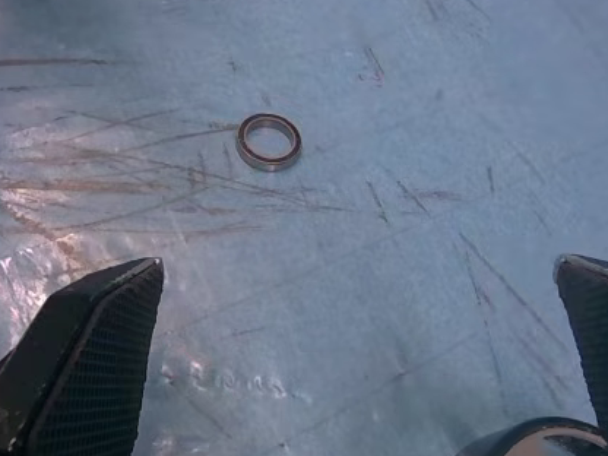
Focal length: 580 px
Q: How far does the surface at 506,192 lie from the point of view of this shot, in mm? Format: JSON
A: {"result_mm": 200}
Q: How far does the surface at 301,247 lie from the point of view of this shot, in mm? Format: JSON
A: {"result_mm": 171}
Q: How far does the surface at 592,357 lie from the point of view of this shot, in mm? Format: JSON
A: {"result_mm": 93}
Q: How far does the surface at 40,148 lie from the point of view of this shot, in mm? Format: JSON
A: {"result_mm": 165}
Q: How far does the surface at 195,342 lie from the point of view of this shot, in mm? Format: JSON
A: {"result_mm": 150}
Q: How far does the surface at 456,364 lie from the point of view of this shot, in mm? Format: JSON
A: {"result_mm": 166}
